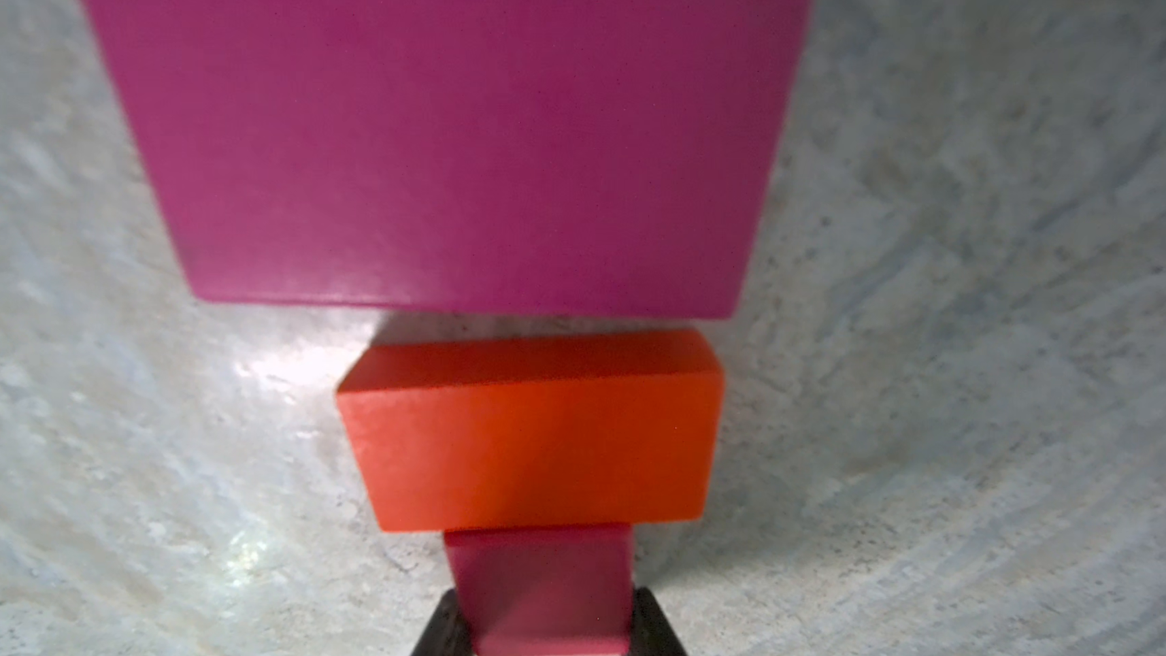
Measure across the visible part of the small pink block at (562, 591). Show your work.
True size ≈ 3.1 cm
Edge pixels: (458, 596), (633, 589)
Size in the image = √((633 − 458)² + (596 − 589)²) = 175 px
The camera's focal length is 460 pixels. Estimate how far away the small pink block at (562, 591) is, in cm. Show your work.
Distance = focal length × true size ÷ size in the image = 460 × 3.1 ÷ 175 = 8.1 cm
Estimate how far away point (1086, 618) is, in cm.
11.0
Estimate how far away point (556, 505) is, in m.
0.072
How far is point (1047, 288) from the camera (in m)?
0.070
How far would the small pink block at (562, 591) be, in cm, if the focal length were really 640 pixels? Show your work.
Distance = focal length × true size ÷ size in the image = 640 × 3.1 ÷ 175 = 11.3 cm
